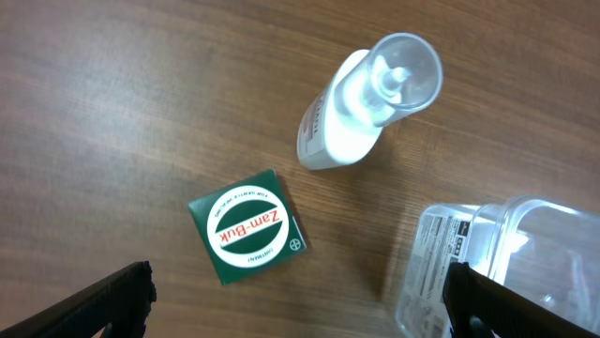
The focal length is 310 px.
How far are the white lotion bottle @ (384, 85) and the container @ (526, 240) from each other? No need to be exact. Approximately 257mm.
